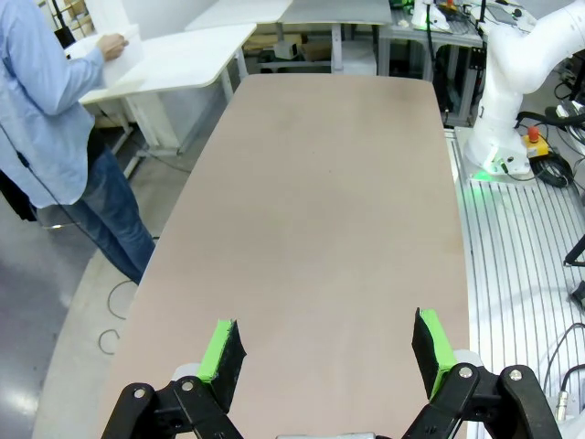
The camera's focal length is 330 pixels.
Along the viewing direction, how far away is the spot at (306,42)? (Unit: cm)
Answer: 313.6 centimeters
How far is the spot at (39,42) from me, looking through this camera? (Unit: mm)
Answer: 502 millimeters
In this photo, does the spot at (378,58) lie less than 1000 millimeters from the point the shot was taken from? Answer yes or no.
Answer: no
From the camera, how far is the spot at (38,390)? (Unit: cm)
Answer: 128.9 centimeters
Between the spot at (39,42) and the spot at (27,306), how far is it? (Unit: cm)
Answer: 187.1 centimeters
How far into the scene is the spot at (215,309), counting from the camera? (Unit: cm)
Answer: 55.2 centimeters
